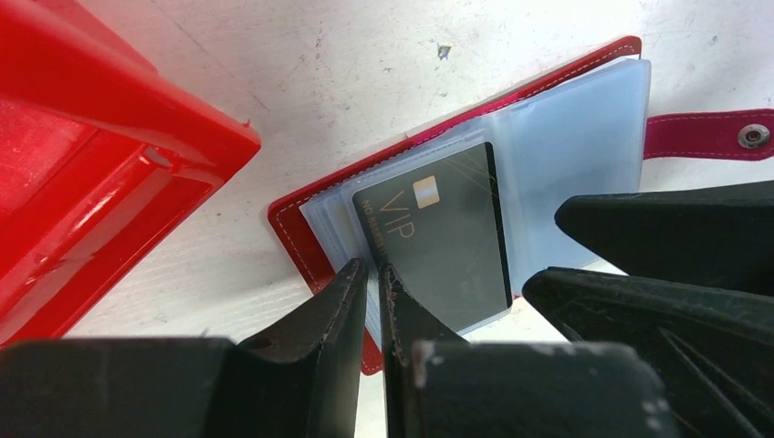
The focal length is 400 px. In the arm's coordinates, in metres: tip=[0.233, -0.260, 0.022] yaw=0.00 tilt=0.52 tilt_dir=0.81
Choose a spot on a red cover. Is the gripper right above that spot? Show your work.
Red cover: at (697, 136)
Going straight down, the gripper lands at: (360, 249)
Gap right in the picture ≈ 0.139 m
Gap up in the picture ≈ 0.040 m
Picture right, in the arm's axes = (cos(yaw), sin(yaw)) = (cos(0.00), sin(0.00)) = (1.000, 0.000)
Picture up, in the arm's axes = (-sin(yaw), cos(yaw)) = (0.000, 1.000)
Move = gap right × picture right + gap up × picture up = 0.139 × (1.000, 0.000) + 0.040 × (0.000, 1.000) = (0.139, 0.040) m
Goal = tip + move = (0.233, -0.260) + (0.139, 0.040) = (0.372, -0.220) m
Length of the move = √(0.139² + 0.040²) = 0.145 m
Lined up (within 0.02 m)? 0.145 ≥ 0.02, so no
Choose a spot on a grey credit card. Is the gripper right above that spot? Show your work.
Grey credit card: at (428, 212)
Going straight down, the gripper lands at: (360, 249)
Gap right in the picture ≈ 0.023 m
Gap up in the picture ≈ 0.019 m
Picture right, in the arm's axes = (cos(yaw), sin(yaw)) = (cos(0.00), sin(0.00)) = (1.000, 0.000)
Picture up, in the arm's axes = (-sin(yaw), cos(yaw)) = (0.000, 1.000)
Move = gap right × picture right + gap up × picture up = 0.023 × (1.000, 0.000) + 0.019 × (0.000, 1.000) = (0.023, 0.019) m
Goal = tip + move = (0.233, -0.260) + (0.023, 0.019) = (0.256, -0.241) m
Length of the move = √(0.023² + 0.019²) = 0.030 m
Lined up (within 0.02 m)? 0.030 ≥ 0.02, so no
